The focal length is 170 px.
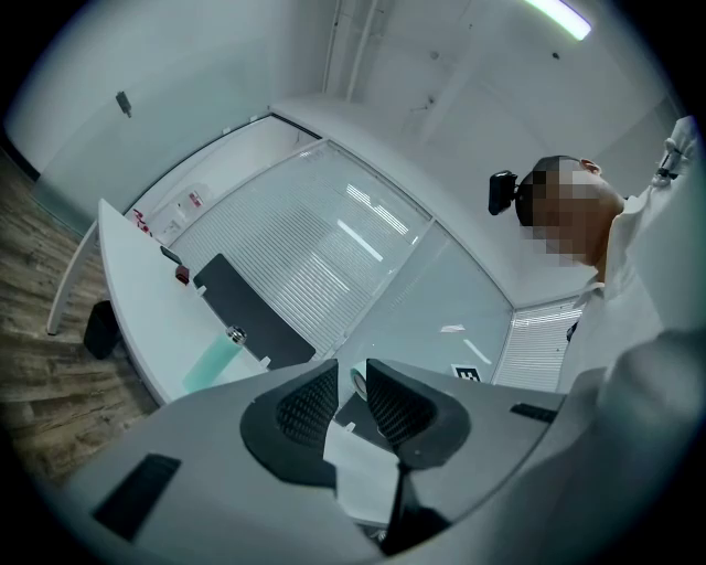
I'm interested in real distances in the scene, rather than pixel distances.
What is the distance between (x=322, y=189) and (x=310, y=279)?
0.722m

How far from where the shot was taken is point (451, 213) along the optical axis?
4.571ft

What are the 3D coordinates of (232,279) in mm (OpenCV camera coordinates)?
(-684, 0, 829)

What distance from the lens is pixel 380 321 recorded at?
98.3 centimetres

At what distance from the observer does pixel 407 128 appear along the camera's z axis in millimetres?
1652

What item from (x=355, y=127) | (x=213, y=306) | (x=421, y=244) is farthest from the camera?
(x=355, y=127)

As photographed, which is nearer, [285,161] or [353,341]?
[353,341]

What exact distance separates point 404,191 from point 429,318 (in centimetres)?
106.9

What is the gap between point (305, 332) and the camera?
2.866 ft

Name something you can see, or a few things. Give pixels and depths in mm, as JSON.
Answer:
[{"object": "bottle", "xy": [210, 362], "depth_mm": 306}]

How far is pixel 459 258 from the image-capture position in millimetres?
1277

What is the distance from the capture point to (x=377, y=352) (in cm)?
92.9

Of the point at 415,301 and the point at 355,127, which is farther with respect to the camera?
the point at 355,127

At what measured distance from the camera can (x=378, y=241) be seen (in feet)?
3.757

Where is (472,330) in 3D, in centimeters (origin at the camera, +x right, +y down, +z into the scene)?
(94.3, 40.0, 111.8)

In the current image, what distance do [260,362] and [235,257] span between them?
630 mm

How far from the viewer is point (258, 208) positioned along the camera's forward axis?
1.015m

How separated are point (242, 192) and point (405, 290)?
4.492 feet
